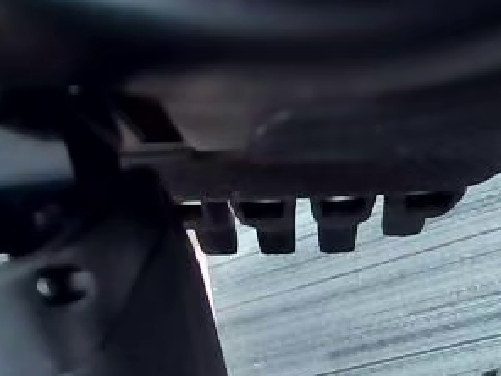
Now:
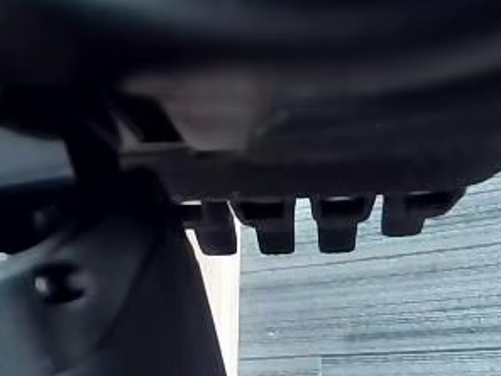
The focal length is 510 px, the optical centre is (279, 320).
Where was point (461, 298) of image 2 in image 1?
[434, 298]
